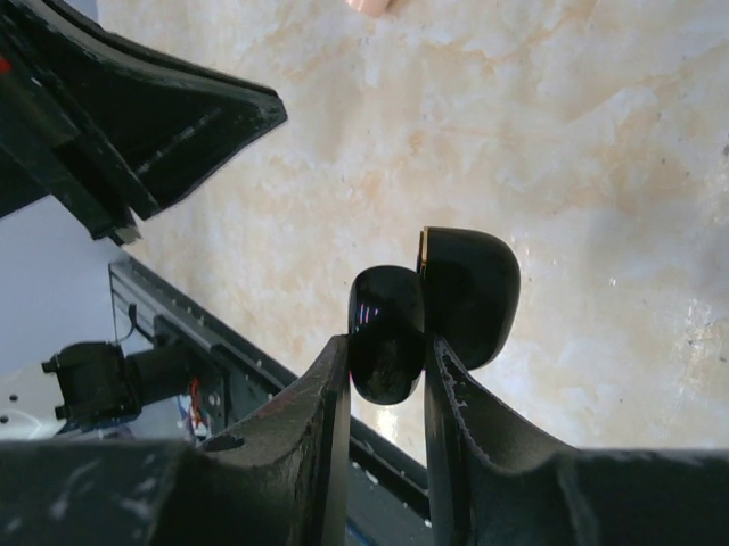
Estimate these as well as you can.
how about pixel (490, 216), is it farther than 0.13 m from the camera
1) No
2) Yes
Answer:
2
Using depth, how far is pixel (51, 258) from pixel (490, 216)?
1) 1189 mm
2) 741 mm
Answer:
2
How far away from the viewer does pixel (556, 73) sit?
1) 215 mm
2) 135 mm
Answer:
1
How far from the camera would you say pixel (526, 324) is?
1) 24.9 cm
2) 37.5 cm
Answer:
1
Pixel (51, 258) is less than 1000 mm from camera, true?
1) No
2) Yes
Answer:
2
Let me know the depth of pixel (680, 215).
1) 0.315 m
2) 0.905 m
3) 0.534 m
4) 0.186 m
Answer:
4
